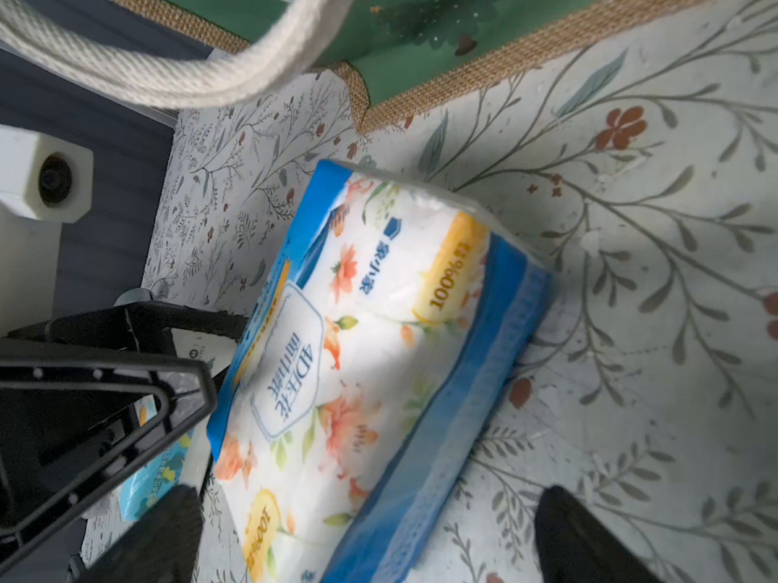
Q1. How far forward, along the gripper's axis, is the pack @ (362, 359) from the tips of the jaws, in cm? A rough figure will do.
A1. 3cm or so.

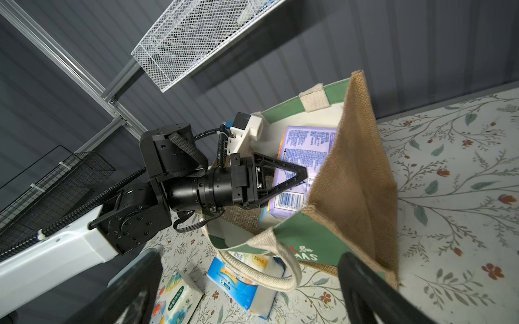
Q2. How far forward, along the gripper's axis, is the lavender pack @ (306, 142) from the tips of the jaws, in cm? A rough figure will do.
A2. 19cm or so.

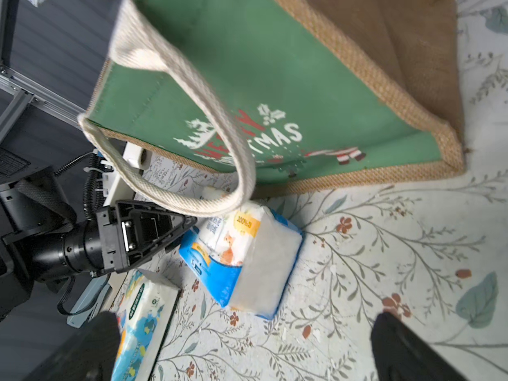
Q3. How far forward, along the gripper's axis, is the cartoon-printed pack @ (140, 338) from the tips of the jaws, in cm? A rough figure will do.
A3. 18cm or so.

